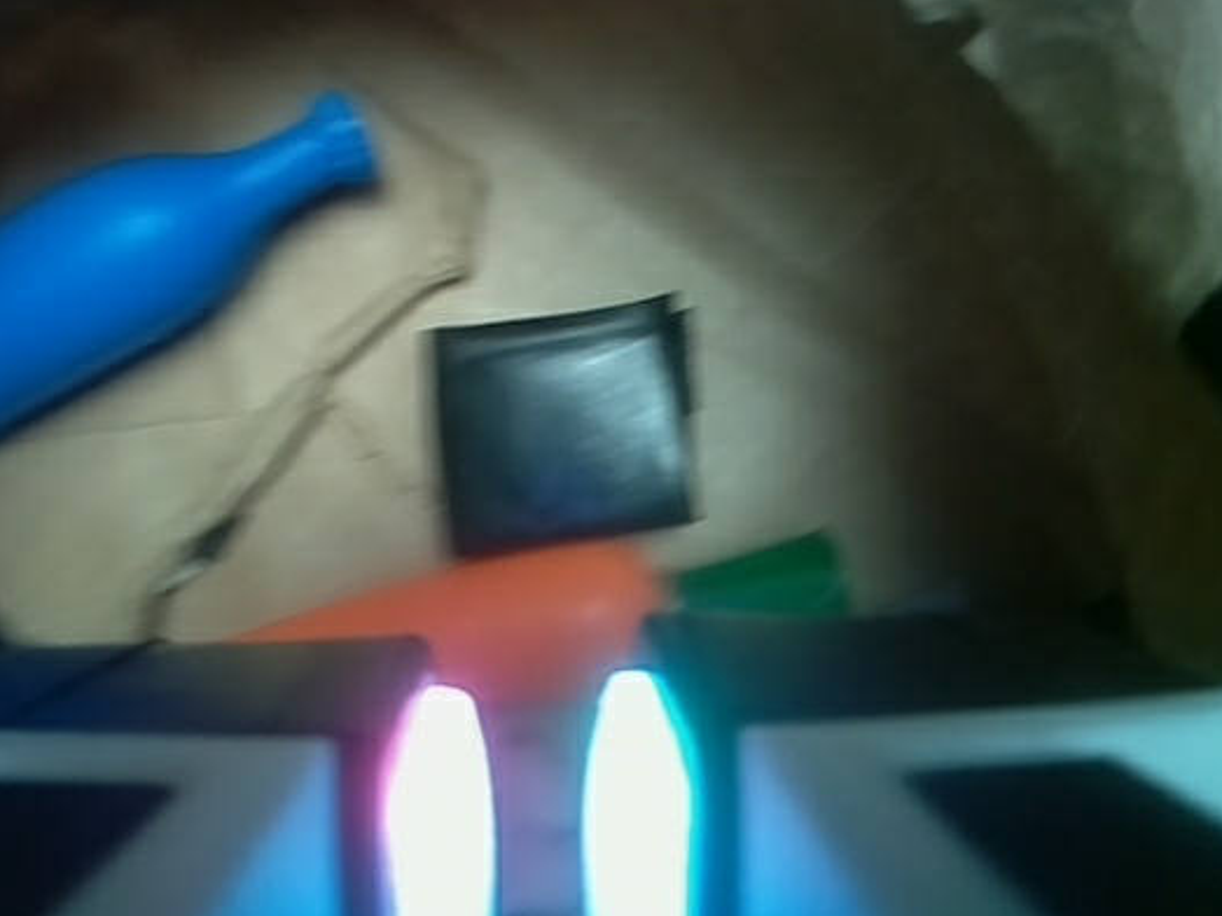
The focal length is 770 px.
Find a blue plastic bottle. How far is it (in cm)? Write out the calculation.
Location: (89, 274)
Endpoints: (55, 190), (145, 348)
Size in the image = √((145 − 55)² + (348 − 190)²) = 182 px
True size ≈ 3.4 cm
Distance = focal length × true size ÷ size in the image = 770 × 3.4 ÷ 182 = 14.4 cm
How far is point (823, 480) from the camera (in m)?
0.152
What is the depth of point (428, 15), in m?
0.156
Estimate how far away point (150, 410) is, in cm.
15.8
